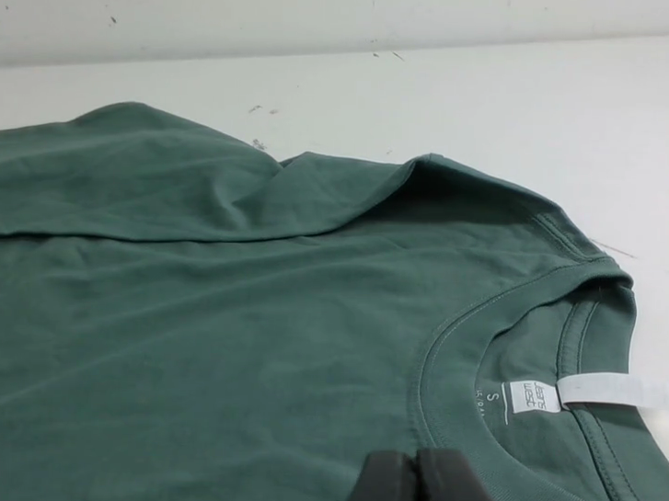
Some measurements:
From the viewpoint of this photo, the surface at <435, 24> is 74 cm away.
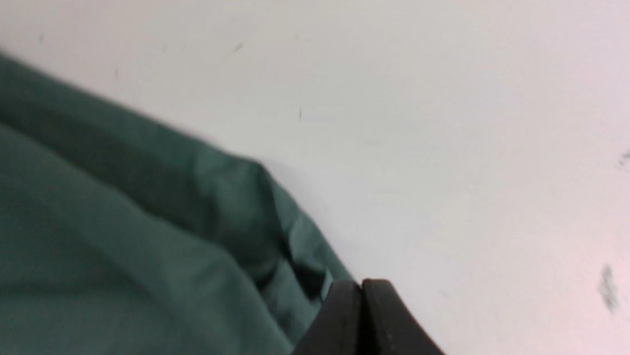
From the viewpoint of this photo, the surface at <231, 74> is 27 cm away.
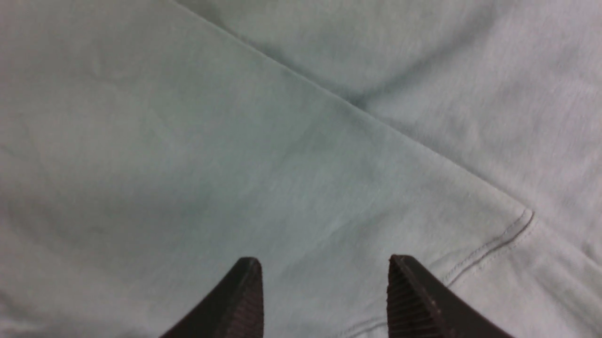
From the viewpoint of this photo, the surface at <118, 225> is 22 cm away.
